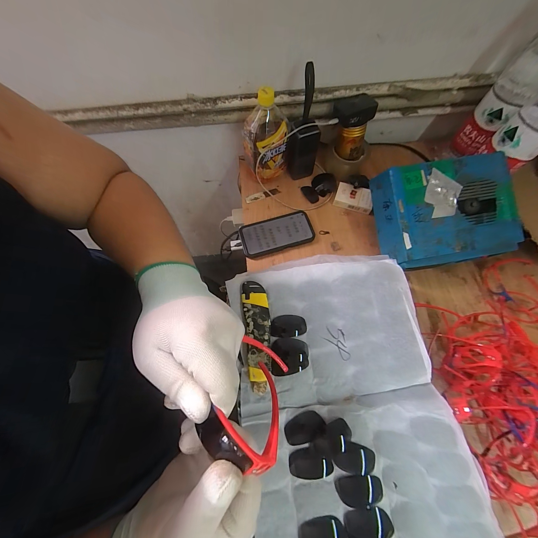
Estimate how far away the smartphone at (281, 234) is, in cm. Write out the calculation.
Opposite edges: (241, 244), (312, 225)
Physical size across the view ≈ 16.8 cm
Size in pixels = √((312 − 241)² + (244 − 225)²) = 73 px
Focal length ≈ 240 px
Distance from the camera = focal length × physical size / size in pixels = 240 × 16.8 / 73 = 55.2 cm
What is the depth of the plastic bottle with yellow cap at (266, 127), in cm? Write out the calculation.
Opposite edges: (271, 87), (259, 179)
Physical size across the view ≈ 20.3 cm
Size in pixels = √((271 − 259)² + (179 − 87)²) = 93 px
Distance from the camera = focal length × physical size / size in pixels = 240 × 20.3 / 93 = 52.4 cm
